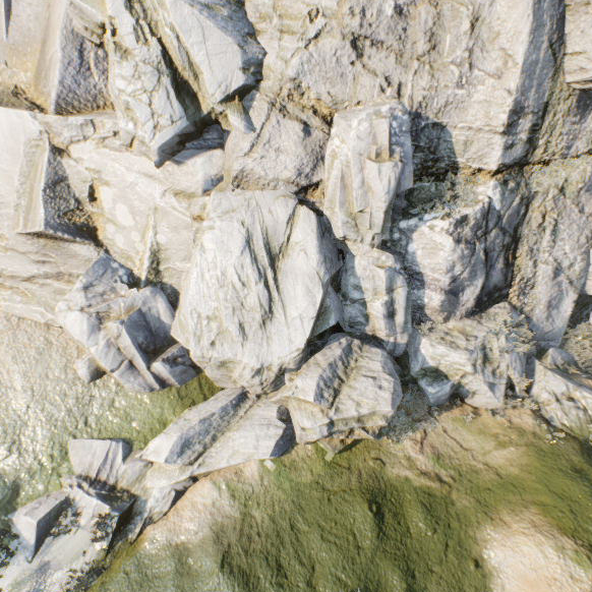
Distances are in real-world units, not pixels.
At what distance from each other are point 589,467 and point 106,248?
17.3 meters

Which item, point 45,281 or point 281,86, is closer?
point 281,86

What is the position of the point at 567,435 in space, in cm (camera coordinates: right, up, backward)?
(885, -456, -1047)

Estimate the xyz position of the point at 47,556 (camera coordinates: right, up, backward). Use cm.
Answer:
(-732, -768, -971)

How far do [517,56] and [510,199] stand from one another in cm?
404

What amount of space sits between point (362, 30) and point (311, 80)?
2.02 m

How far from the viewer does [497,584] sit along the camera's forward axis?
8.38 m

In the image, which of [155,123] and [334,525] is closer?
[334,525]

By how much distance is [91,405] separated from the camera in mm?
11642

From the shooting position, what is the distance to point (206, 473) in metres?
10.7

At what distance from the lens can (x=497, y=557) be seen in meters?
8.66

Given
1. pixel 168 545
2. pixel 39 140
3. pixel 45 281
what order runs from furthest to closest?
pixel 45 281 → pixel 39 140 → pixel 168 545

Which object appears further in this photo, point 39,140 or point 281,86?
point 39,140

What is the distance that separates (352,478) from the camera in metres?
10.2

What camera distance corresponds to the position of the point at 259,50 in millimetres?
9894

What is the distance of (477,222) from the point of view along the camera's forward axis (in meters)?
10.6

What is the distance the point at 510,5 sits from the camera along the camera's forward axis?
29.4 ft

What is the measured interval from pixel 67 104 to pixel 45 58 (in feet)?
5.18

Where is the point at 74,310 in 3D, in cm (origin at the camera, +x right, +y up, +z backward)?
(-785, -52, -1169)

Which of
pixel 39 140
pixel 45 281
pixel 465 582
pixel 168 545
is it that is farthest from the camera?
pixel 45 281

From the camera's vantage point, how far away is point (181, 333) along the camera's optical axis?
11669 millimetres

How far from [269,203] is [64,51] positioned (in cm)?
822

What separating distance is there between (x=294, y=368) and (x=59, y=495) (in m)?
8.33
